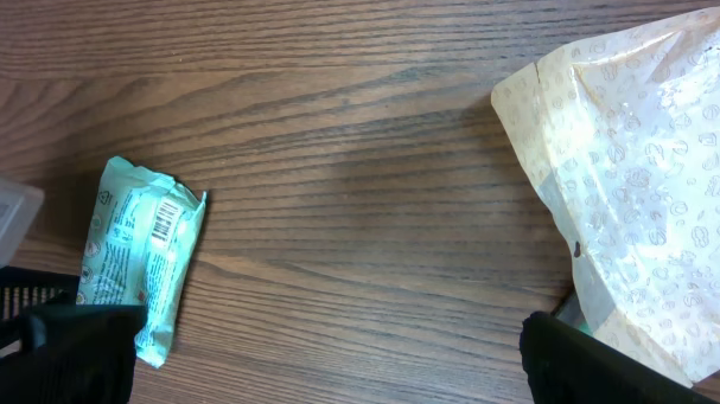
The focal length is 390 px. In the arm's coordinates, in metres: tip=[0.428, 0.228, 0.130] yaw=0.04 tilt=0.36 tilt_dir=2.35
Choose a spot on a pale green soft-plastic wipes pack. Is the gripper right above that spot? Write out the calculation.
Pale green soft-plastic wipes pack: at (147, 209)
Spot straight below the gripper: (397, 213)
Error right in the image ≈ -0.165 m
Error up in the image ≈ -0.005 m
Image right, in the arm's axes = (cos(yaw), sin(yaw)) = (cos(0.04), sin(0.04)) = (0.999, 0.040)
Image up, in the arm's axes = (-sin(yaw), cos(yaw)) = (-0.040, 0.999)
Move = error right × image right + error up × image up = -0.165 × (0.999, 0.040) + (-0.005) × (-0.040, 0.999) = (-0.165, -0.012) m
Goal = tip + move = (0.428, 0.228) + (-0.165, -0.012) = (0.263, 0.216) m
Length of the move = √((-0.165)² + (-0.012)²) = 0.165 m
Lined up (within 0.02 m)? 0.165 ≥ 0.02, so no
